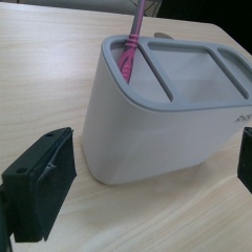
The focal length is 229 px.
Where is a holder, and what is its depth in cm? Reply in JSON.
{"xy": [164, 120], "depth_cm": 14.1}
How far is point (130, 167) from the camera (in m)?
0.19
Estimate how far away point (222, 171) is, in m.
0.27
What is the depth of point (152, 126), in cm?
14.3
